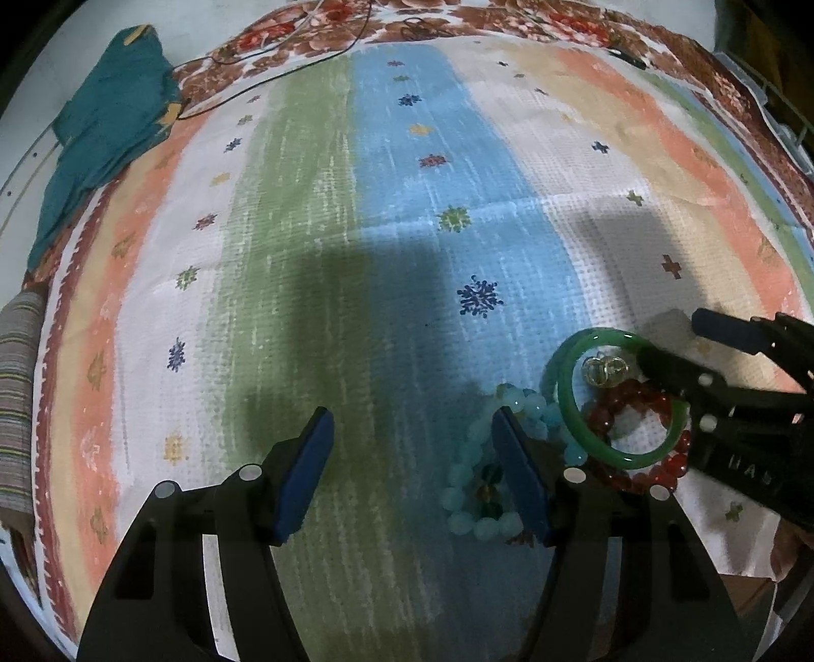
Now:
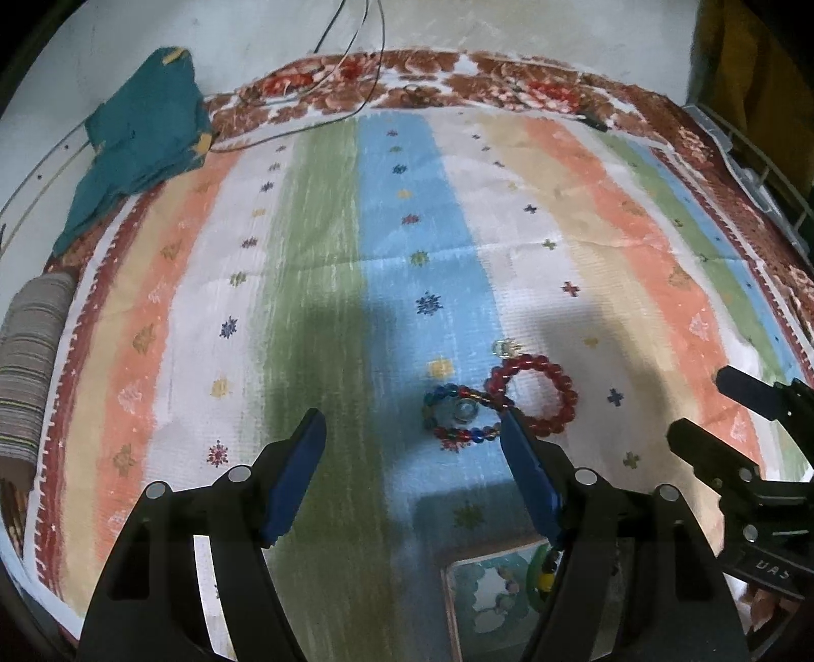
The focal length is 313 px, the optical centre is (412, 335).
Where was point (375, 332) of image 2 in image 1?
[393, 354]
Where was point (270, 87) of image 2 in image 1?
[246, 42]
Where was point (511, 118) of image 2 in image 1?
[539, 48]
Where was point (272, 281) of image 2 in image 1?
[232, 275]
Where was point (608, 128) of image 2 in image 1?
[646, 66]
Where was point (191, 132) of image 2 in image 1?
[157, 104]
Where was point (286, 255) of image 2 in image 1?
[252, 232]
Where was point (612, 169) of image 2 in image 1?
[667, 109]
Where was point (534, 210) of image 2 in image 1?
[606, 149]
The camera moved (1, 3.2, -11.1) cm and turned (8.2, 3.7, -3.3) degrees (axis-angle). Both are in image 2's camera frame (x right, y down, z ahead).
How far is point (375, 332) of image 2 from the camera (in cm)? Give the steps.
Same point in image 1: (393, 354)
Lens distortion: small
Corrected for the turn = (393, 354) rotated by (-8.2, -3.7, 3.3) degrees = (370, 398)
Shift in y = 398 - 332 = 66 px
Pixels from centre = 398 - 335 = 63 px
Depth = (focal length * move down - pixels from centre * move ahead) / shift = (313 * 3.2 - 63 * (-11.1)) / 66 = (1001.6 - (-699.3)) / 66 = 1700.9 / 66 = 25.8 cm
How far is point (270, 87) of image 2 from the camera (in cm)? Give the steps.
Same point in image 1: (246, 42)
Lens distortion: too large to triangulate
Depth by eye ≈ 55.7 cm
